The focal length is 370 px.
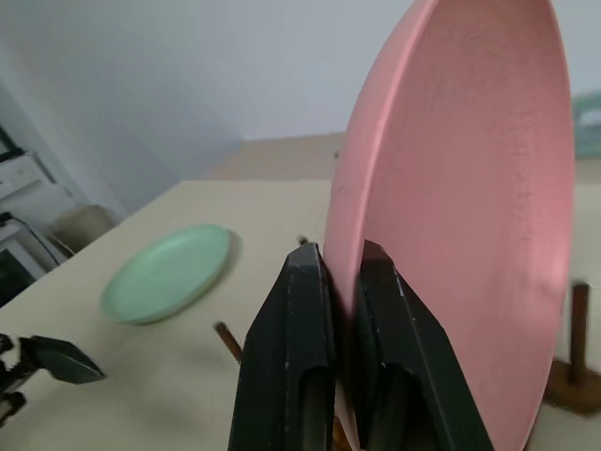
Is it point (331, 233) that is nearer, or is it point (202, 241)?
point (331, 233)

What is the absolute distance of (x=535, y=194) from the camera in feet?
0.64

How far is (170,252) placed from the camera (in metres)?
0.58

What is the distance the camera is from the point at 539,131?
0.605ft

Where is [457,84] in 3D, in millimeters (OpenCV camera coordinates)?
(59, -52, 135)

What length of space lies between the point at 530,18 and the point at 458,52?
4.3 cm

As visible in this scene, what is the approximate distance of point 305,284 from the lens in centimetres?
7.1

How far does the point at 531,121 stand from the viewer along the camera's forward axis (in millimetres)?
181

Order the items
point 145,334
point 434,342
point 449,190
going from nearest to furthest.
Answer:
point 434,342 < point 449,190 < point 145,334

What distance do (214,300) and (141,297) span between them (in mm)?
129

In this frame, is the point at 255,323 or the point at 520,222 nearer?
the point at 255,323

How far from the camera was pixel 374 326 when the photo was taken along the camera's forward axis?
0.07m

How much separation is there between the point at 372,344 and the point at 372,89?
5.3cm

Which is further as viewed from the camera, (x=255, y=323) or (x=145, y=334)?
(x=145, y=334)

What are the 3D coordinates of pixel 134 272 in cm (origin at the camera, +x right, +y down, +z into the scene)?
(-24.0, 7.0, 55.1)

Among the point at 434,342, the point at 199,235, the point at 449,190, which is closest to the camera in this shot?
the point at 434,342

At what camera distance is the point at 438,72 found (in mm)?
123

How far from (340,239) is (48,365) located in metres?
0.26

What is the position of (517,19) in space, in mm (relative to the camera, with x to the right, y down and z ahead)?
(85, -79, 140)

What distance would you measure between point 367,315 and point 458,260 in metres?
0.11

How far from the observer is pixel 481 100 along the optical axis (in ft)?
0.49

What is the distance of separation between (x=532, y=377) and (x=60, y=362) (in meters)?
0.28

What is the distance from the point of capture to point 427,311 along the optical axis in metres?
0.07
